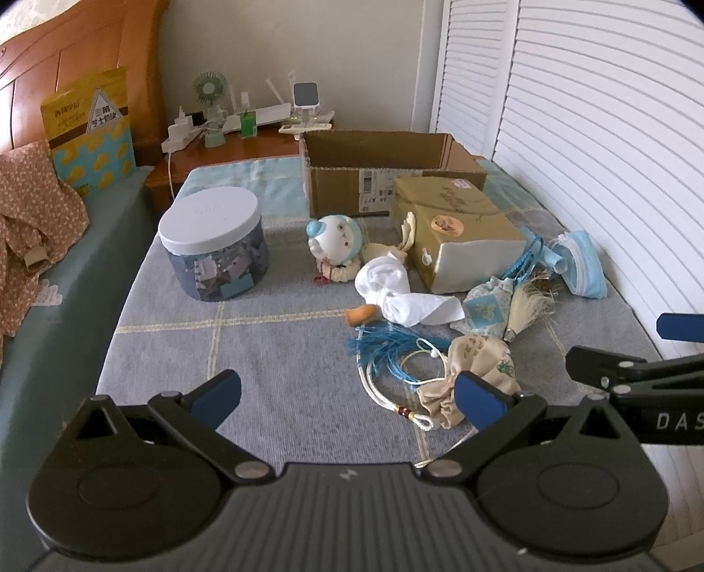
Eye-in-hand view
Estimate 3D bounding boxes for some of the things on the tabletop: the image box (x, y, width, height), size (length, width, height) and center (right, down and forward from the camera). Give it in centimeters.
- white cloth: [355, 254, 109, 73], [8.4, 3.8, 4.2], [4.3, 1.6, 26.0] cm

